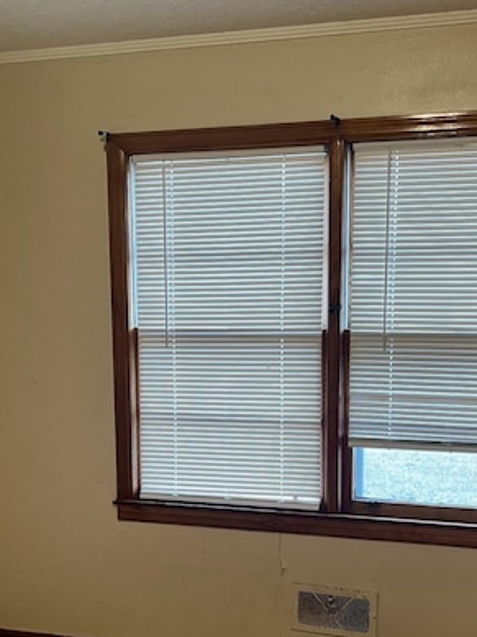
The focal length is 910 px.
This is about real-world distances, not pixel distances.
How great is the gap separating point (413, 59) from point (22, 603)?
112 inches

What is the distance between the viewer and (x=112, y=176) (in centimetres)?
389

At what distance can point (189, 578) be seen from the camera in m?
3.80

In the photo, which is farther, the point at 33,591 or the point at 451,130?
the point at 33,591

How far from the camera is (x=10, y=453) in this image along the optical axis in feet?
13.4

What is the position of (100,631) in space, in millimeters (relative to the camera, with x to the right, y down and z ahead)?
(-623, 1403, 3942)

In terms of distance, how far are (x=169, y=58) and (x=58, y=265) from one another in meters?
0.96

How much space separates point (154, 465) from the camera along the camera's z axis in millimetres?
3890

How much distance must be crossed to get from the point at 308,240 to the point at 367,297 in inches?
12.9

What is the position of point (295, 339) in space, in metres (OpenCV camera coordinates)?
(0.23, 0.09, 3.66)

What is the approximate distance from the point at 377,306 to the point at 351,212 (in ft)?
1.22

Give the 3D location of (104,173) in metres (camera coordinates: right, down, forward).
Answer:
(-0.56, -0.59, 3.91)

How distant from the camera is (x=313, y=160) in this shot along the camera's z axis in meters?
3.65

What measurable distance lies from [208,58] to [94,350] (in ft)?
4.16

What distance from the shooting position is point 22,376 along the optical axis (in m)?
4.06

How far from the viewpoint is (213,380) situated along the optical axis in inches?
149

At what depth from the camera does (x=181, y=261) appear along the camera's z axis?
3.82 metres

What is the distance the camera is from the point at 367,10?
11.3 feet

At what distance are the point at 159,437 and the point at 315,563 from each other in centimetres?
86
